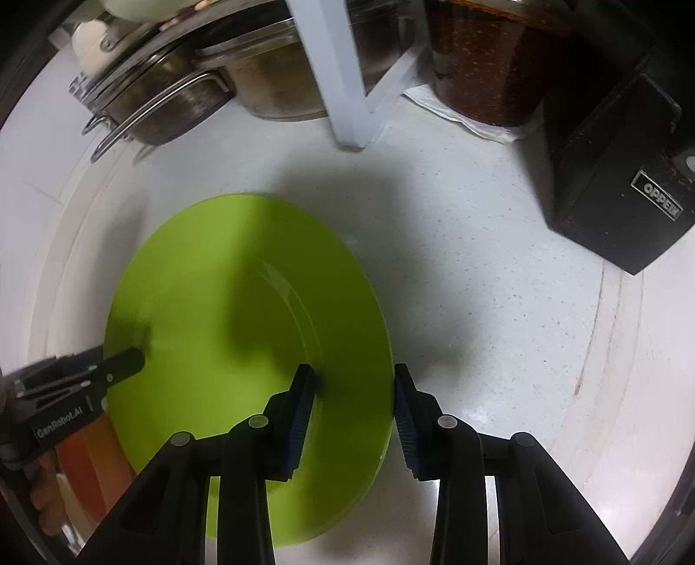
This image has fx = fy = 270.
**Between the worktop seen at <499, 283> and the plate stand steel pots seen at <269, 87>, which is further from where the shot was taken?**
the plate stand steel pots

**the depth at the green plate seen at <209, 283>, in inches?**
5.7 in

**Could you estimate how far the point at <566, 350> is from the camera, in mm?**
104 mm

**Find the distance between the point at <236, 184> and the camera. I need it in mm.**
166 mm

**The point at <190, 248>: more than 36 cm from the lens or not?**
no

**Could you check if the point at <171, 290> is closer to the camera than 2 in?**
no

